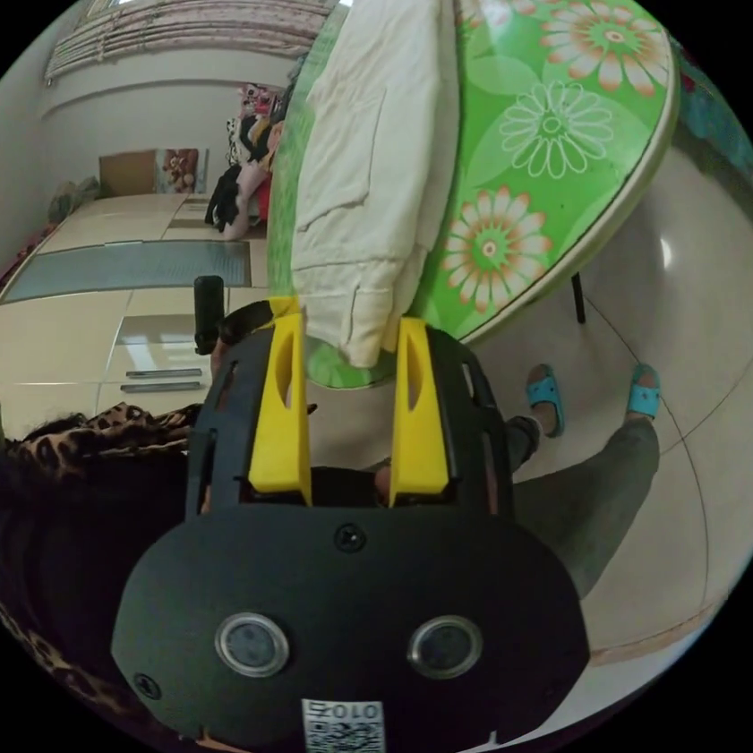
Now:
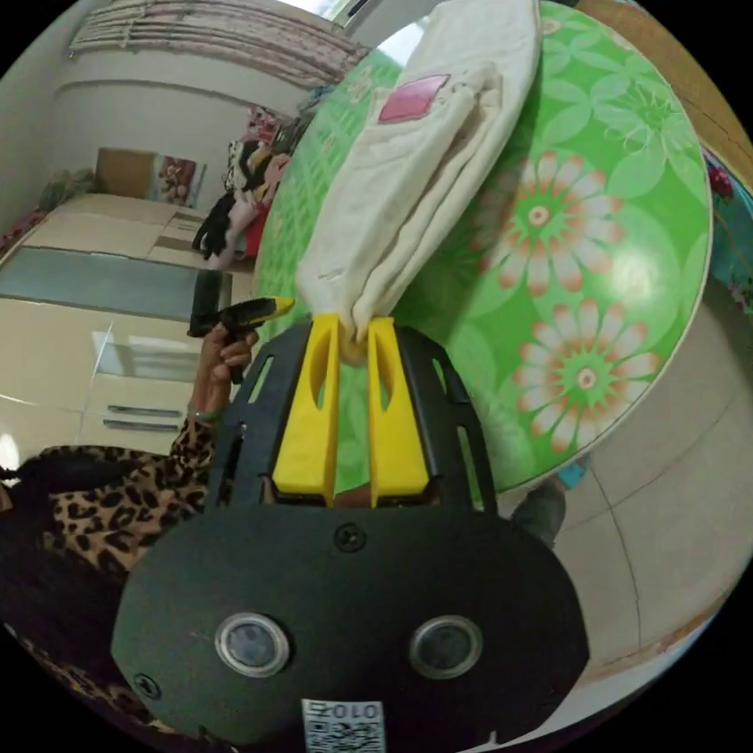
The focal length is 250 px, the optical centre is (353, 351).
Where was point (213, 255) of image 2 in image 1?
[227, 225]
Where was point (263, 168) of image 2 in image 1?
[265, 138]
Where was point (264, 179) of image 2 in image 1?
[268, 148]
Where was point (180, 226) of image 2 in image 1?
[191, 209]
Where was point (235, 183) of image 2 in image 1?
[239, 157]
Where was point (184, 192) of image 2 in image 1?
[192, 180]
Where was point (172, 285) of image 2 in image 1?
[189, 257]
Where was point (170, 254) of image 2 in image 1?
[184, 233]
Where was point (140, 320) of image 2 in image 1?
[157, 292]
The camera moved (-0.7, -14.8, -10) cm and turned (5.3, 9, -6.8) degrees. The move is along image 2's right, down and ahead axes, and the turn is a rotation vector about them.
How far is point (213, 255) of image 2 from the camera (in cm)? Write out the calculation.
Match in image 1: (227, 225)
Lens distortion: too large to triangulate
Depth by eye ≈ 130.2 cm
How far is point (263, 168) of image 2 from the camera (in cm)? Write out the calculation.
Match in image 1: (265, 138)
Lens distortion: too large to triangulate
Depth by eye ≈ 149.0 cm
